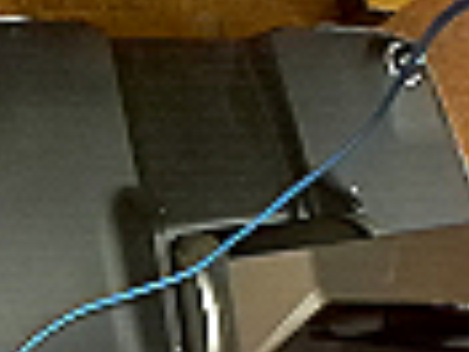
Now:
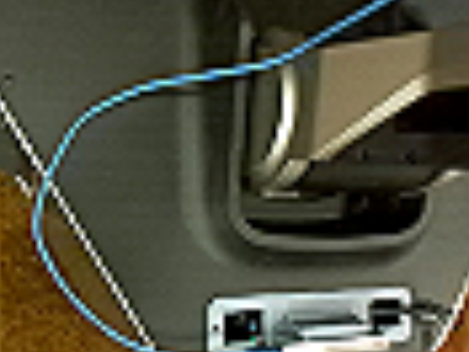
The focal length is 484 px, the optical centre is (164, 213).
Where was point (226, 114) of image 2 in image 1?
[160, 322]
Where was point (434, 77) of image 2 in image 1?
[326, 291]
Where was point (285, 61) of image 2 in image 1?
[201, 269]
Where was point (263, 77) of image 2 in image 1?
[186, 284]
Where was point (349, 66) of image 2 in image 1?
[254, 279]
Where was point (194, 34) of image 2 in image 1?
[115, 249]
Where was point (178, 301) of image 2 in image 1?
out of view
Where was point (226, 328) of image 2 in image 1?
out of view
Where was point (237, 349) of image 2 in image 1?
out of view
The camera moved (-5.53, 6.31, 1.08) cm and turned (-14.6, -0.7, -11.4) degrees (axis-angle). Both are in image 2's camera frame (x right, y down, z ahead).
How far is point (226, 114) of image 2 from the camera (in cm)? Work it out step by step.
Same point in image 1: (160, 322)
Lens distortion: small
Corrected for the turn = (160, 322) rotated by (14.6, 0.7, 11.4) degrees = (157, 195)
Shift in y = 195 - 114 = 81 px
Pixels from centre = 195 - 213 = -18 px
Depth = (focal length · move down - pixels from centre · move ahead) / shift = (484 · 6.31 - (-18) · 1.08) / 81 = (3054.04 - (-19.44)) / 81 = 3073.48 / 81 = 37.9 cm
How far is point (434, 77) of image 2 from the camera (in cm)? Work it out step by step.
Same point in image 1: (326, 291)
Lens distortion: small
Corrected for the turn = (326, 291) rotated by (14.6, 0.7, 11.4) degrees = (324, 198)
Shift in y = 198 - 77 = 121 px
Pixels from centre = 198 - 213 = -15 px
Depth = (focal length · move down - pixels from centre · move ahead) / shift = (484 · 6.31 - (-15) · 1.08) / 121 = (3054.04 - (-16.2)) / 121 = 3070.24 / 121 = 25.4 cm
